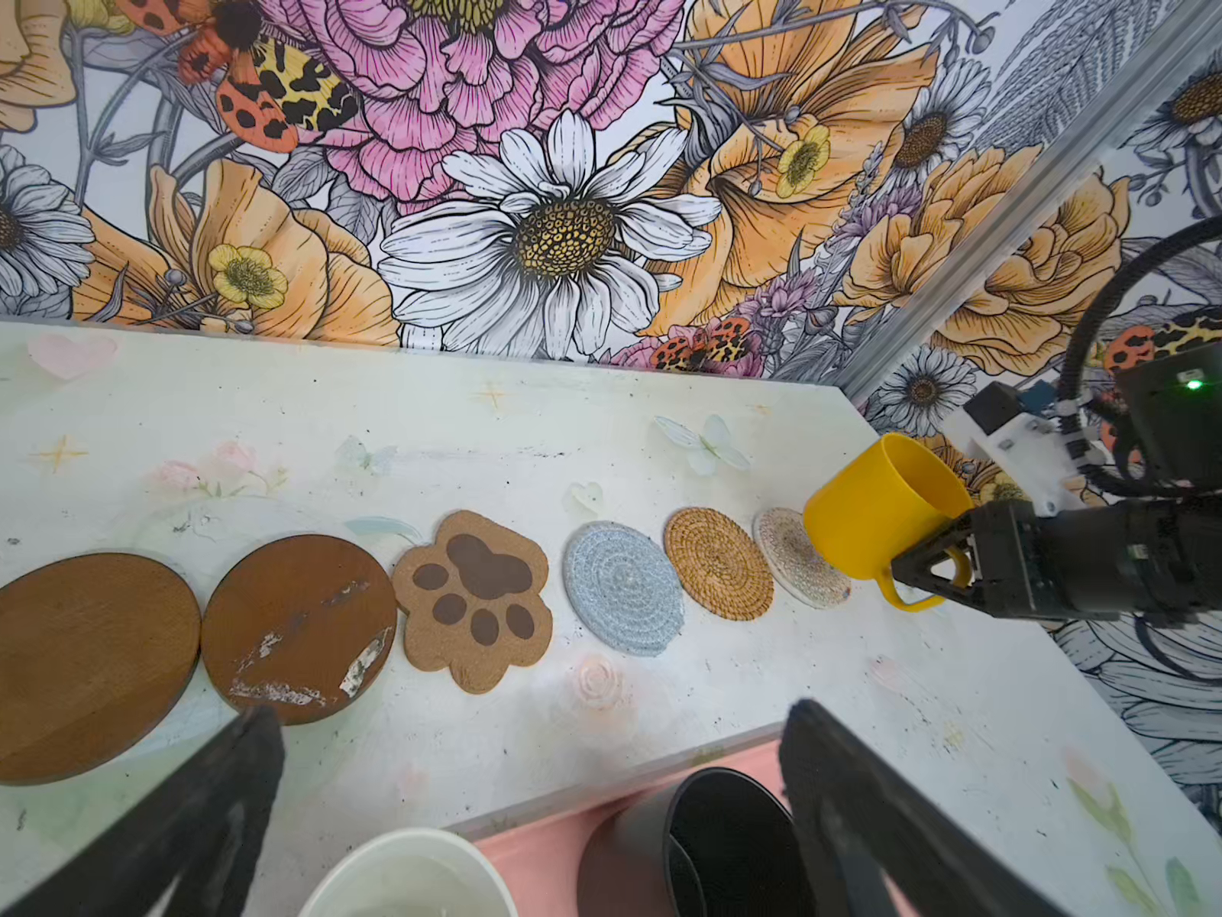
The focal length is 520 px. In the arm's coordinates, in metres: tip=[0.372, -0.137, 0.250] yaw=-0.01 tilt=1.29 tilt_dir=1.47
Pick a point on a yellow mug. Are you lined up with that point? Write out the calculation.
Yellow mug: at (874, 509)
Spot straight below the gripper: (397, 892)
Gap right in the picture: about 0.319 m
Gap up in the picture: about 0.221 m
Picture right, in the arm's axes = (cos(yaw), sin(yaw)) = (cos(-0.01), sin(-0.01)) = (1.000, -0.010)
Picture up, in the arm's axes = (-sin(yaw), cos(yaw)) = (0.010, 1.000)
Move = gap right * picture right + gap up * picture up = 0.319 * (1.000, -0.010) + 0.221 * (0.010, 1.000) = (0.321, 0.218) m
Target = tip + move = (0.372, -0.137) + (0.321, 0.218) = (0.693, 0.081) m
Distance to move = sqrt(0.321^2 + 0.218^2) = 0.388 m
Lined up (within 0.02 m)? 0.388 >= 0.02, so no
